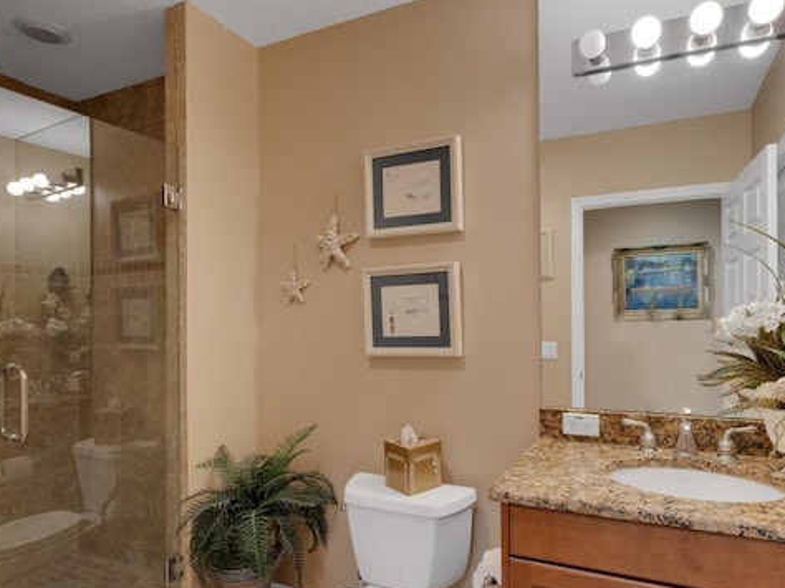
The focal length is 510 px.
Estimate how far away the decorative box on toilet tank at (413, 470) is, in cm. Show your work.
Opposite edges: (384, 467), (442, 467)
Actual size ≈ 20.3 cm
Size in the image = 442 - 384 = 58 px
Distance = focal length · actual size / size in the image = 510 · 20.3 / 58 = 178.5 cm
